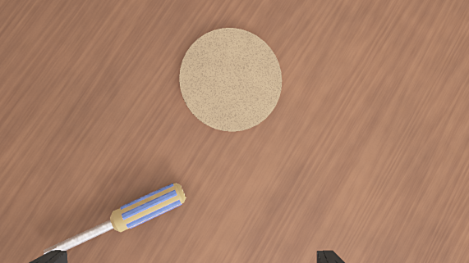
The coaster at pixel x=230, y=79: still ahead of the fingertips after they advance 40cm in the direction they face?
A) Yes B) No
B) No
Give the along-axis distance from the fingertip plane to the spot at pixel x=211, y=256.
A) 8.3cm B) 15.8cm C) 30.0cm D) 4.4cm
B) 15.8cm
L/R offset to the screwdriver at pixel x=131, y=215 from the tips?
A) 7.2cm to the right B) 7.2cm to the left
B) 7.2cm to the left
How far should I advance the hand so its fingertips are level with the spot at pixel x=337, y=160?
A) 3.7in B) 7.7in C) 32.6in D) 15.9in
B) 7.7in
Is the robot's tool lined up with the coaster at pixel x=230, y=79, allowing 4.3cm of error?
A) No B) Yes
A) No
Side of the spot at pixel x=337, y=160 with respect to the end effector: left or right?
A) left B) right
B) right
